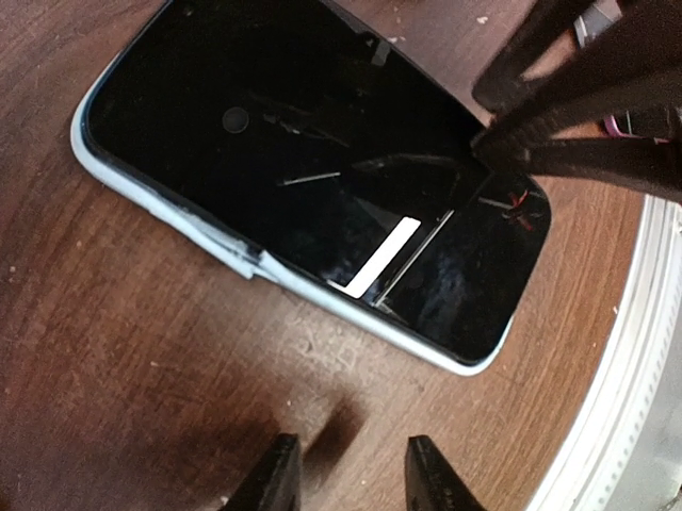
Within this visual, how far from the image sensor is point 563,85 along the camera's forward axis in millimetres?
66

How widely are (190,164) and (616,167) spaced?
11.8 centimetres

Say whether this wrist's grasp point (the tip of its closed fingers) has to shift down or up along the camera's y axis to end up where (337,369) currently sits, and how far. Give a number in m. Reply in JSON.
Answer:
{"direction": "up", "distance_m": 0.021}

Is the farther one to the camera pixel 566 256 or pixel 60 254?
pixel 566 256

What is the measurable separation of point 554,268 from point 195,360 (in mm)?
153

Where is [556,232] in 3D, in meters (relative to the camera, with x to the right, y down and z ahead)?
(0.099, -0.016, 0.152)

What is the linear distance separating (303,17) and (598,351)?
22.1 centimetres

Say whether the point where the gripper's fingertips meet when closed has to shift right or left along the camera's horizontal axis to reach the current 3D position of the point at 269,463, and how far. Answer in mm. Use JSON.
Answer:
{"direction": "left", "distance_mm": 20}

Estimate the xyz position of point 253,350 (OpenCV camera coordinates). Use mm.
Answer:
(-27, 24, 97)

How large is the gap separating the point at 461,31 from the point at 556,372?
168mm

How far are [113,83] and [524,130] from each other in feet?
0.37

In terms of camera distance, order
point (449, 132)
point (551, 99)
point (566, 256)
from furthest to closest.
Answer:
point (566, 256), point (449, 132), point (551, 99)

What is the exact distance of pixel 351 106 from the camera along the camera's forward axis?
10.3cm

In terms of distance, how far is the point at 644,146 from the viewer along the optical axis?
0.08 meters

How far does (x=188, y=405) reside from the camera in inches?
3.49

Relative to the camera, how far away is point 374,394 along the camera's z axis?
112 millimetres

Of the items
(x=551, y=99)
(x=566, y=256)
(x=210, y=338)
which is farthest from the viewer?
(x=566, y=256)

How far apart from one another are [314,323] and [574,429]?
17.2 cm

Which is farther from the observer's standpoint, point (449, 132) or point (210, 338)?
point (449, 132)

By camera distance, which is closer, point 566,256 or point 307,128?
point 307,128

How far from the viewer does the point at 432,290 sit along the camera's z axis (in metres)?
0.11

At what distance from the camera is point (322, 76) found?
0.10 meters

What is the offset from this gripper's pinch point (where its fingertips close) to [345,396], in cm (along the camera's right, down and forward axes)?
(-0.3, -1.2, 1.5)

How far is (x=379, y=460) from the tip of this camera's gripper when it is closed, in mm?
27

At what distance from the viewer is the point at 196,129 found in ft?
0.28

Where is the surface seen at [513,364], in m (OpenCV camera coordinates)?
(0.070, 0.042, 0.139)

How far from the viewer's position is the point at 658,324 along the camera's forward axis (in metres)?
0.22
